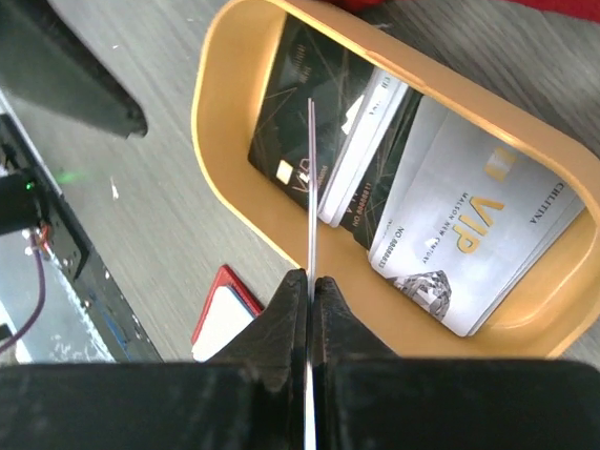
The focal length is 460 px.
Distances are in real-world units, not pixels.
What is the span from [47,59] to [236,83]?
97 mm

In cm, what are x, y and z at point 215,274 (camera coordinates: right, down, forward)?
(-6.1, 3.7, 33.6)

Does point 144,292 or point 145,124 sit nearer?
point 145,124

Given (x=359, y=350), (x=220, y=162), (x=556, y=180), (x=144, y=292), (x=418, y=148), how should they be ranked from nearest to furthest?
(x=359, y=350) → (x=556, y=180) → (x=418, y=148) → (x=220, y=162) → (x=144, y=292)

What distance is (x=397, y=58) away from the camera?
159 mm

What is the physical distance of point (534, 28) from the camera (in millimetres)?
155

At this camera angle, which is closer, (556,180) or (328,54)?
(556,180)

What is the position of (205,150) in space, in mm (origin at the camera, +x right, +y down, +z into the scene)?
(-48, -38, 237)

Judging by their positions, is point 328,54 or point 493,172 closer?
point 493,172

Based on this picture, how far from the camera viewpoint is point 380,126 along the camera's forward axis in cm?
19.5

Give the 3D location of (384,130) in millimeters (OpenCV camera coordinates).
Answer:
(36, -40, 195)

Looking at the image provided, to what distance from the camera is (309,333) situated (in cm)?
9.6

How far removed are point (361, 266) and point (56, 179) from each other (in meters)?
0.407

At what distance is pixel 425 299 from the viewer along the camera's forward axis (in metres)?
0.203

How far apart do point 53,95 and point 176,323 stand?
28.3 centimetres

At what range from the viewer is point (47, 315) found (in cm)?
65.7

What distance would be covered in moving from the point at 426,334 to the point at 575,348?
0.195 ft

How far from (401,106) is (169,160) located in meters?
0.203

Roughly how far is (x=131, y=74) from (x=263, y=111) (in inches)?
6.04

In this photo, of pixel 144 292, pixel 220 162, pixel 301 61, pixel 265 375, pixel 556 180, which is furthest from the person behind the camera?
pixel 144 292

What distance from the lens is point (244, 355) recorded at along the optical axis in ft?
0.266

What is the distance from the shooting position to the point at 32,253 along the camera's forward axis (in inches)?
23.86

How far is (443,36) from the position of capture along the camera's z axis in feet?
0.583
